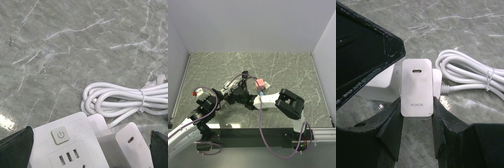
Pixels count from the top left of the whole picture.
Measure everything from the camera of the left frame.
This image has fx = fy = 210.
Q: How far must you still advance to be level with the socket button at [60, 135], in centimeters?
A: 0.7 centimeters
Q: Relative to the hand, does the socket button at [60, 135] fall on the left or right?
A: Left
Q: The socket cube at [65, 164] left of the gripper?
A: Yes
